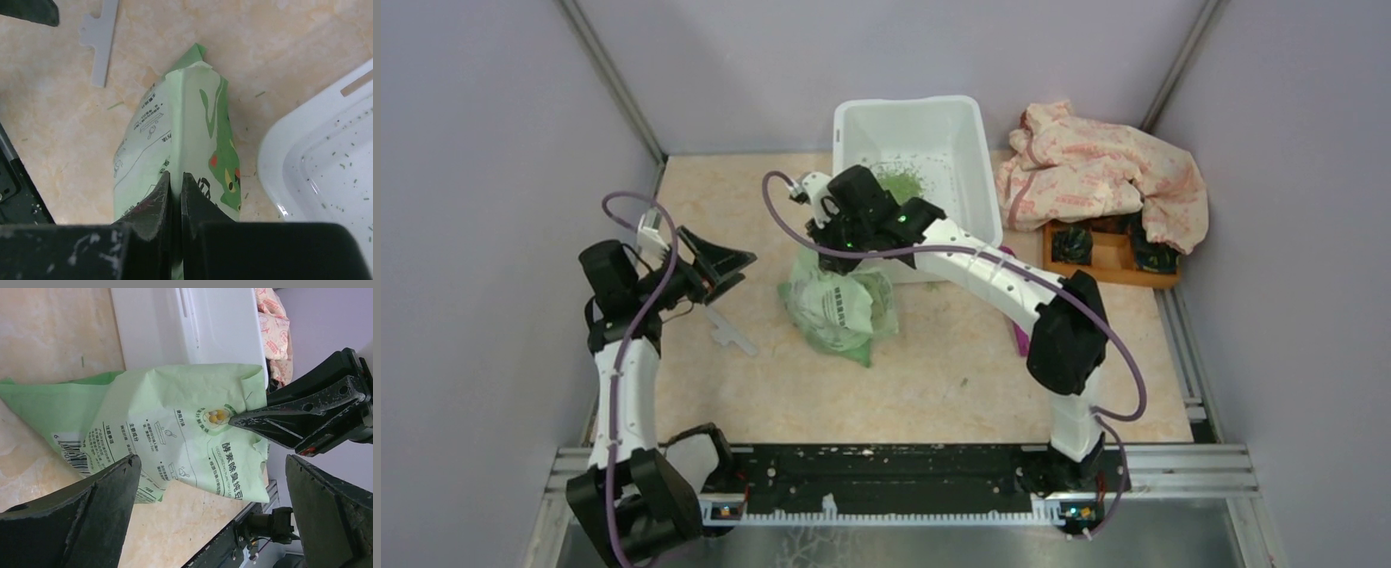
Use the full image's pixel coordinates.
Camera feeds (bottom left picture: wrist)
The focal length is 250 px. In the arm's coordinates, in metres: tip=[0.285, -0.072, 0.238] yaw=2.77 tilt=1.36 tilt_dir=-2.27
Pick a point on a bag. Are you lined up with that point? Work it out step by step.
Bag: pixel (177, 428)
Going straight down, the gripper lands at: (36, 481)
Offset right in the picture ≈ 0.060 m
Offset up in the picture ≈ 0.050 m
Picture right, in the arm's axes = (cos(yaw), sin(yaw)) = (cos(2.77), sin(2.77)) = (-0.932, 0.363)
Picture up, in the arm's axes = (-sin(yaw), cos(yaw)) = (-0.363, -0.932)
Move = offset right * picture right + offset up * picture up = 0.060 * (-0.932, 0.363) + 0.050 * (-0.363, -0.932) = (-0.074, -0.025) m
New position = tip + move = (0.285, -0.072) + (-0.074, -0.025) = (0.211, -0.097) m
Distance to move = sqrt((-0.074)^2 + (-0.025)^2) = 0.078 m
Lined up (within 0.02 m)? 0.078 >= 0.02, so no
